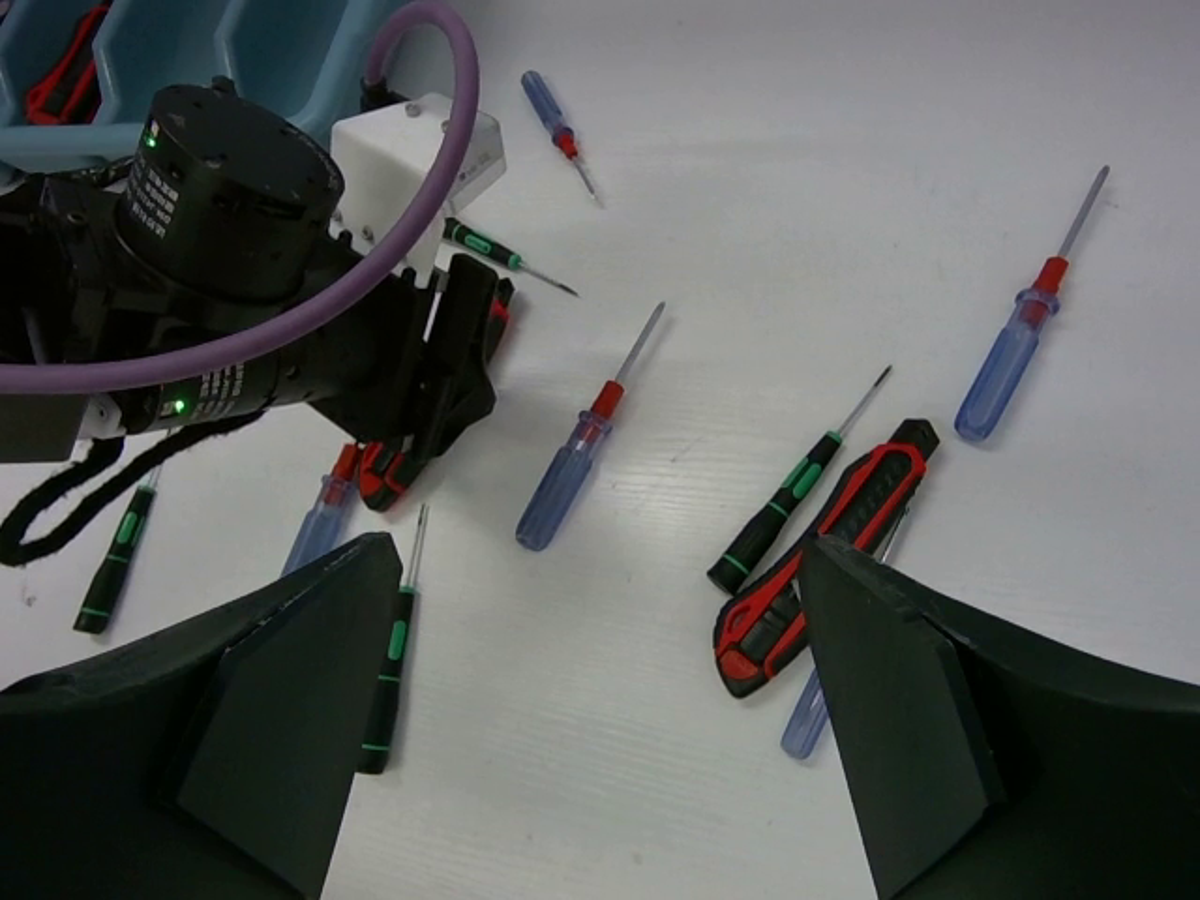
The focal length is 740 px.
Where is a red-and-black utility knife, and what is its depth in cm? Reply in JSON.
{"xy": [760, 629], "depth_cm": 34.1}
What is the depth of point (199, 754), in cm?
7.8
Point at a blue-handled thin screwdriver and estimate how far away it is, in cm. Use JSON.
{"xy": [559, 486], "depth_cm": 39.8}
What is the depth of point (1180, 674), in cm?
30.6
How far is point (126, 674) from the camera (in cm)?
7.7
